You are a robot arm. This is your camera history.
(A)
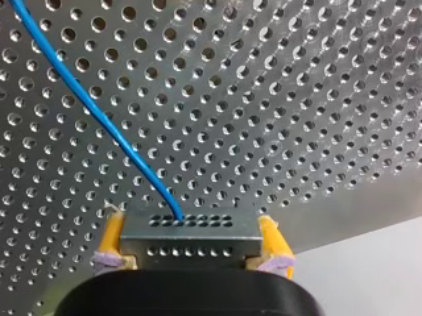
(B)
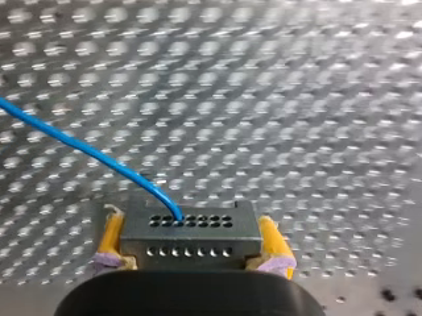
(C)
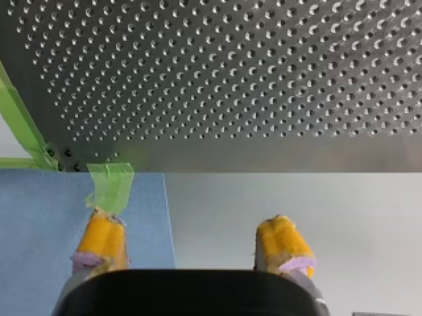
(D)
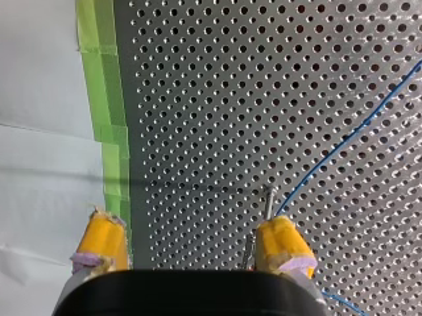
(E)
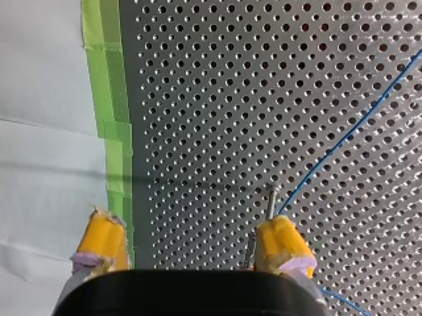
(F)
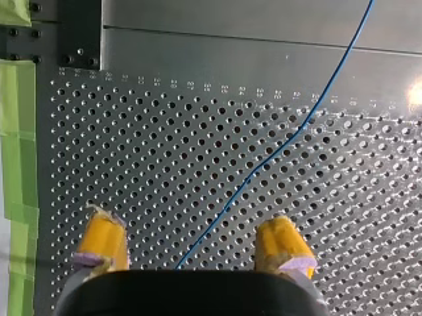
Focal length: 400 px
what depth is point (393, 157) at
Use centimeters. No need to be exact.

45 cm

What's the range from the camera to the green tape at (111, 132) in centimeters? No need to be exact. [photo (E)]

54 cm

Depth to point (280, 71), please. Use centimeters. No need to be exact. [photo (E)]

46 cm

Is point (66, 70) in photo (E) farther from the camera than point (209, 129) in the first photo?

yes

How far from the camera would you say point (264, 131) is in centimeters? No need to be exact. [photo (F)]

46 cm

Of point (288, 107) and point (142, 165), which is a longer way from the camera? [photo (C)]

point (142, 165)

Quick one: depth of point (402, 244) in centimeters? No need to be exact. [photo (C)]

91 cm

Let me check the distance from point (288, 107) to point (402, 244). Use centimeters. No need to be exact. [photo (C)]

61 cm

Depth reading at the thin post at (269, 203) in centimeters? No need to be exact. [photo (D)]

51 cm

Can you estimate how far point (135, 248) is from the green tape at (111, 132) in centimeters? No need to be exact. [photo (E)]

19 cm

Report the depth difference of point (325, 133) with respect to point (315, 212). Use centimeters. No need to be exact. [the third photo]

-46 cm

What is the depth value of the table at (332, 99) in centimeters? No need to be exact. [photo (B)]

28 cm

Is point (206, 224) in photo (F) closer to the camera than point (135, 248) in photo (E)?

yes

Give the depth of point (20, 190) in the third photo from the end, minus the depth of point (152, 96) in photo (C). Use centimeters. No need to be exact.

15 cm

